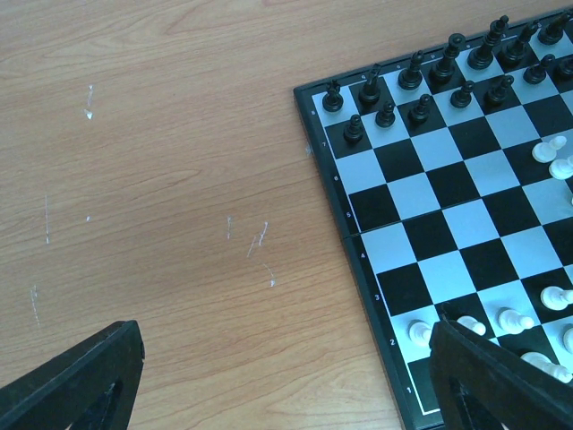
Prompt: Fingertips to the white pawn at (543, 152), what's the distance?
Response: 26.9 cm

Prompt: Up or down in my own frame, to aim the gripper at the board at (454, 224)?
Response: down

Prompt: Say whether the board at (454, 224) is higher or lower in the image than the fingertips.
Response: higher

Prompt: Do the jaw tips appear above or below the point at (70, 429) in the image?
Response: above

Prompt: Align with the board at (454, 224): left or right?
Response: right

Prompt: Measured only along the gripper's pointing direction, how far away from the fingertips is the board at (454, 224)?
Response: 16.2 cm

